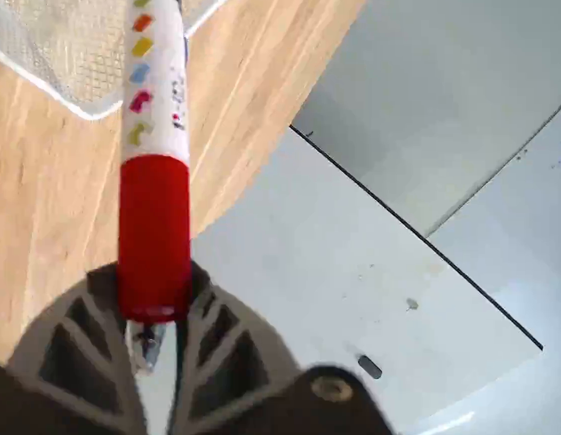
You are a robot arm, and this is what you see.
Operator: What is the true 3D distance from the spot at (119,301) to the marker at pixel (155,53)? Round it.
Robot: 7 centimetres
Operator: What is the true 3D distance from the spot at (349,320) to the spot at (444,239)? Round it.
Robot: 59 centimetres
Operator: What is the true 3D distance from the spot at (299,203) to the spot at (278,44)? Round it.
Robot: 178 centimetres
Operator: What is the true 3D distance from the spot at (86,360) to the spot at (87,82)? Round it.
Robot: 15 centimetres
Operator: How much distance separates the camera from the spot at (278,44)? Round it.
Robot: 61 centimetres
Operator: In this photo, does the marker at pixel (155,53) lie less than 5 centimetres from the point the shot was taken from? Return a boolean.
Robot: false
